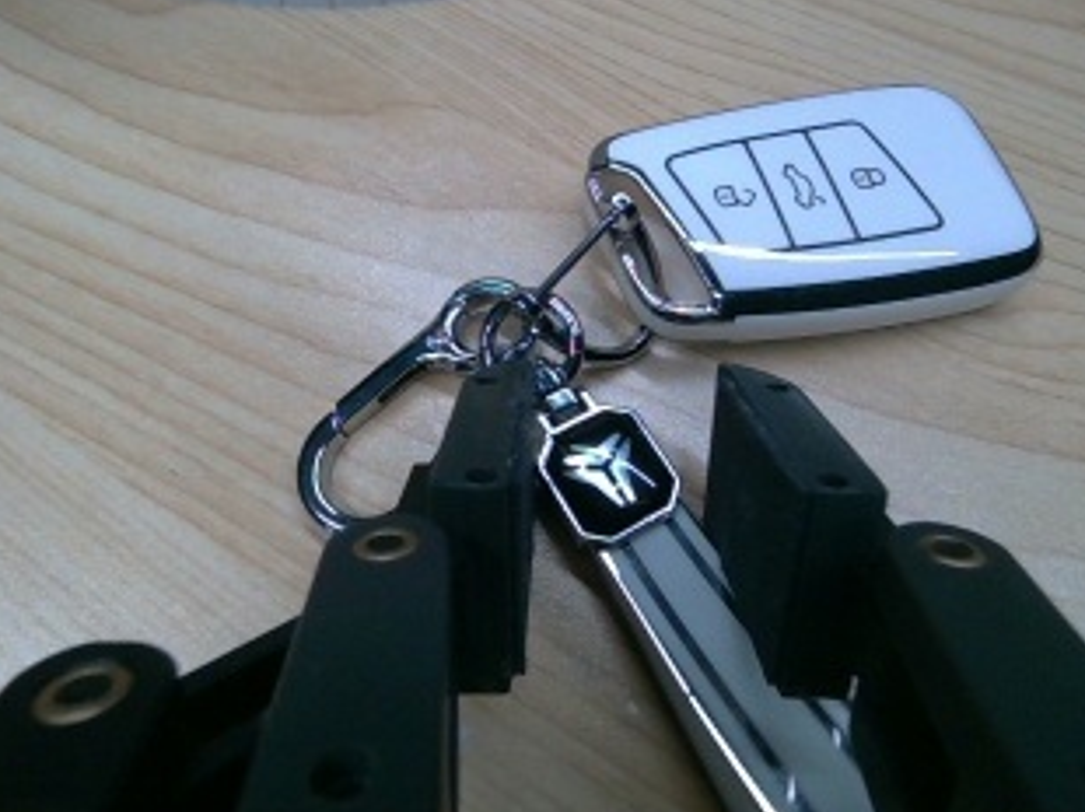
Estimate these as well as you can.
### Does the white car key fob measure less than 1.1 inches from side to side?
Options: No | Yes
No

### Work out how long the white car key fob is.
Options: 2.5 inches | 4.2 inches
2.5 inches

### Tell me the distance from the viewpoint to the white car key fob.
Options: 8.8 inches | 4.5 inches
4.5 inches

